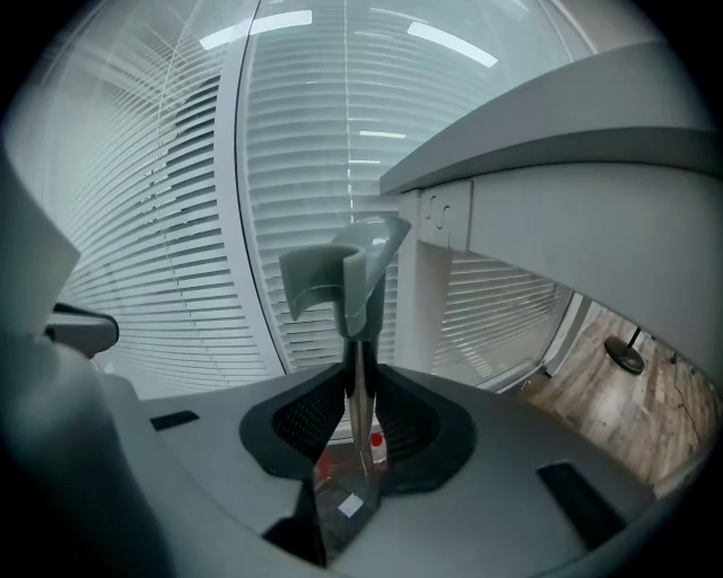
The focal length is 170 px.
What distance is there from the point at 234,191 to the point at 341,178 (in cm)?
15.5

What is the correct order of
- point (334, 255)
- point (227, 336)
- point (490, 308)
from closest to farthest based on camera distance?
point (334, 255)
point (227, 336)
point (490, 308)

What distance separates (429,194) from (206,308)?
38.7cm

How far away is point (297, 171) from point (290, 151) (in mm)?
30

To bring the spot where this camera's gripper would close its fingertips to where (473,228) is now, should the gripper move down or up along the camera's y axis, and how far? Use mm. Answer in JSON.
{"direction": "up", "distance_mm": 88}

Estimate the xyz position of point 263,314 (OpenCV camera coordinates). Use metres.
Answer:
(-0.172, 0.050, 0.269)

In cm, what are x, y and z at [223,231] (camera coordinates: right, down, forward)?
(-21.2, -8.1, 20.9)

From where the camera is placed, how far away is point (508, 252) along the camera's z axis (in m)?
0.070

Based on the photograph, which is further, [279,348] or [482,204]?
[279,348]

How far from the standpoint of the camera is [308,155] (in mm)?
197

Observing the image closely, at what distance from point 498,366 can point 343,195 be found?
74.1 cm

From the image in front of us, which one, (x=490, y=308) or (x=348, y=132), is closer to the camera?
(x=348, y=132)

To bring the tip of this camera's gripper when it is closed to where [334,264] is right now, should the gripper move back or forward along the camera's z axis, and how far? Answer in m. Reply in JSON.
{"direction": "back", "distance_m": 0.035}

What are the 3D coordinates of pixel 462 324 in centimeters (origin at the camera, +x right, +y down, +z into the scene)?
(23.4, 9.3, 36.5)

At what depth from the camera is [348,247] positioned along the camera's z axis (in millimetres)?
69

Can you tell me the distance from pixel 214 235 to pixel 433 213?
30.1cm

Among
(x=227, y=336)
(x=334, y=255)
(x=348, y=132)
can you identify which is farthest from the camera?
(x=227, y=336)

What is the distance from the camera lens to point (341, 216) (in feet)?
0.780

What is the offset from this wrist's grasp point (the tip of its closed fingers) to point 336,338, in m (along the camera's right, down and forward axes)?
(-0.046, 0.049, 0.212)

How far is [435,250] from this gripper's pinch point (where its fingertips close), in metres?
0.138

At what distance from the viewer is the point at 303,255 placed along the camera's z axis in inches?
2.71

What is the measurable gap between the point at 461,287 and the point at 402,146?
0.910 ft

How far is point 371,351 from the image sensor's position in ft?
0.286

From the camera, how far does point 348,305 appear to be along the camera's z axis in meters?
0.073

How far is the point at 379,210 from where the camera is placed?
0.795 ft

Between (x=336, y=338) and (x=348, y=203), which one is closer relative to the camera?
(x=348, y=203)

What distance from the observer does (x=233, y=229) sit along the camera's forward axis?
0.691 ft
